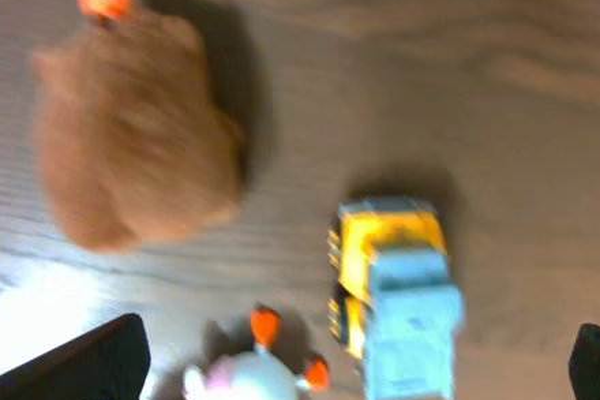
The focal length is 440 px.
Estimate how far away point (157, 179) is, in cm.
18.6
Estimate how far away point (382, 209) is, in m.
0.25
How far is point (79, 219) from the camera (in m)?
0.18
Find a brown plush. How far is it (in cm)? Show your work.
Location: (137, 139)
Edge pixels: (107, 23), (161, 241)
Size in the image = sqrt((161 - 107)^2 + (241 - 23)^2) = 225 px
Actual size: about 10.0 cm
Distance from the camera = focal length * actual size / size in the image = 440 * 10.0 / 225 = 19.6 cm
